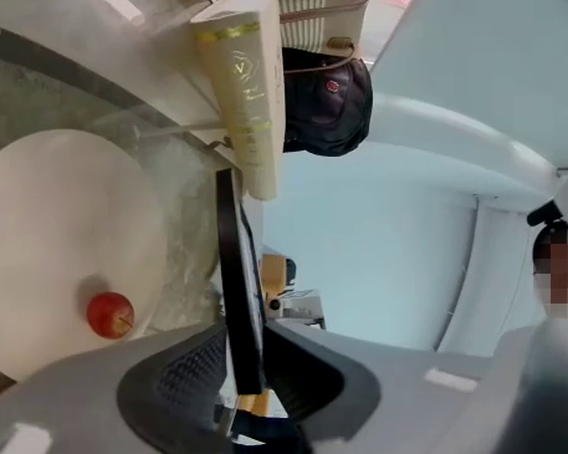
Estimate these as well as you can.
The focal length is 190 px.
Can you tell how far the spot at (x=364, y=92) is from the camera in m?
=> 0.45
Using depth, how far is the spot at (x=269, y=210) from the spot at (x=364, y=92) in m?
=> 1.42
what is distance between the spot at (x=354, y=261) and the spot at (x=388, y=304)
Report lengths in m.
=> 0.62
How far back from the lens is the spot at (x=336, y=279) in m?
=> 1.82
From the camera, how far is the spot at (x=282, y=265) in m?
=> 1.57
